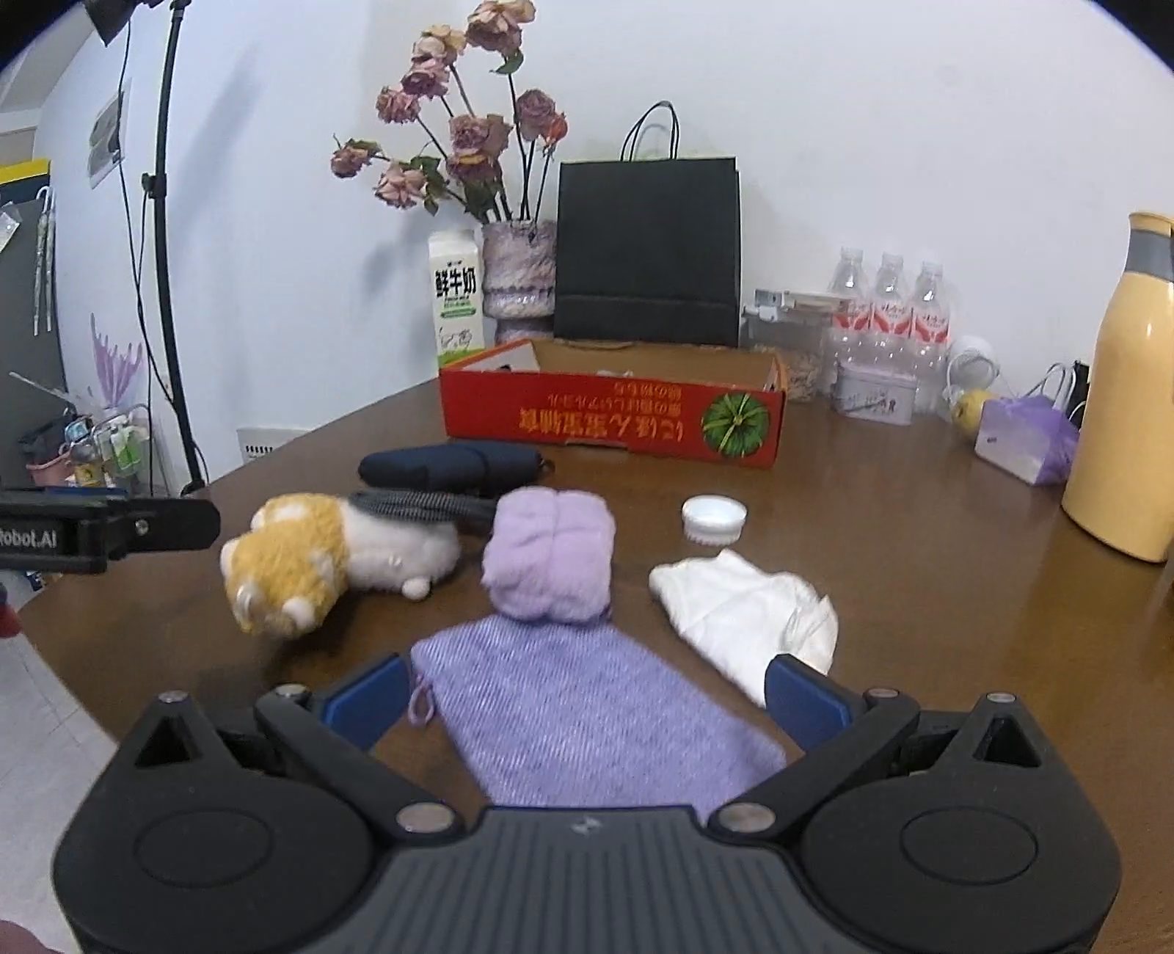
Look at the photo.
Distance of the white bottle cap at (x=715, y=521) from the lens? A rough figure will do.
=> approximately 13 in
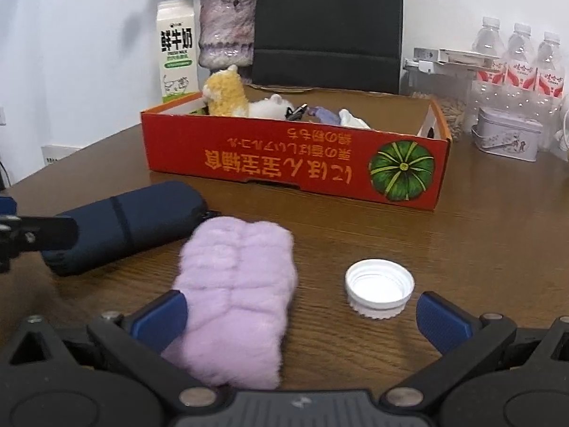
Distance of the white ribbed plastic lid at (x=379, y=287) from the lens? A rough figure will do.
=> approximately 8 in
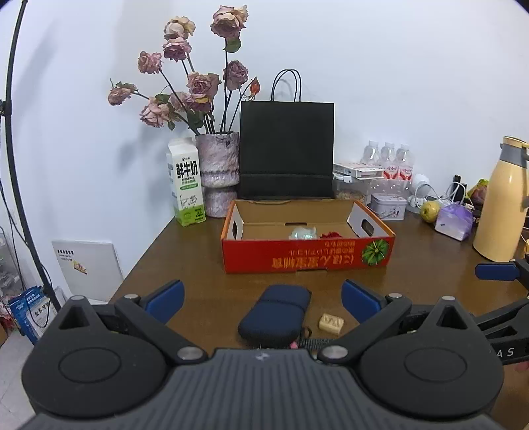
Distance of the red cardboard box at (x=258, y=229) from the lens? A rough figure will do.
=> approximately 25 in
